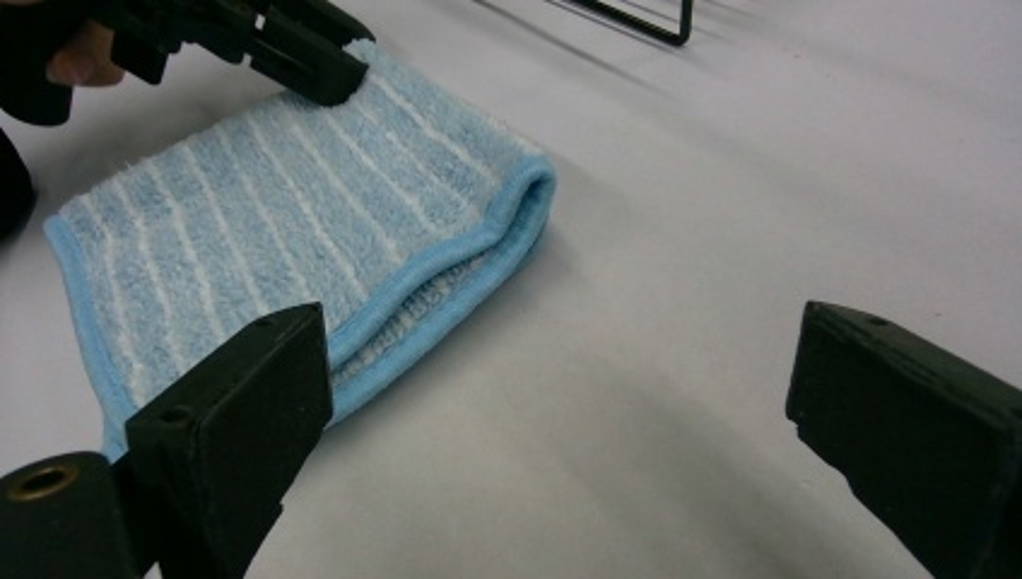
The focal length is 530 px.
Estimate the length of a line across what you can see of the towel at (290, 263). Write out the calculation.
Physical size ≈ 15.1 cm
Edge pixels: (89, 374), (518, 139)
Size in the image = √((518 − 89)² + (374 − 139)²) = 489 px
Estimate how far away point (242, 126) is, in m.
0.217
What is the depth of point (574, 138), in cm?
20.1
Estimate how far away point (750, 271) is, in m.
0.156
